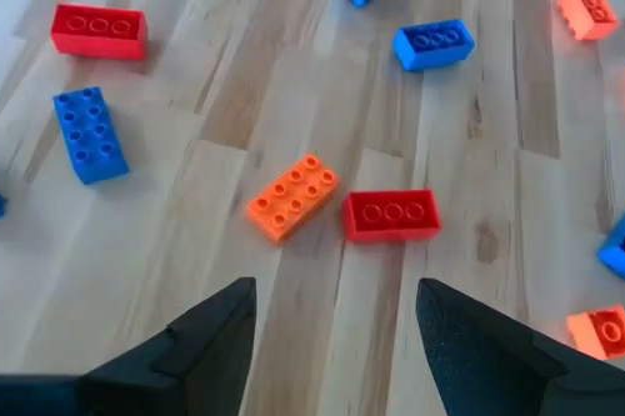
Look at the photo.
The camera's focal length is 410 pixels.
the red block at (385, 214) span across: 35 mm
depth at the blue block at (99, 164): 268 mm
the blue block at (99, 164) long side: 66 mm
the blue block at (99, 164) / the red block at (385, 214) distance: 196 mm
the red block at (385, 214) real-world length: 67 mm
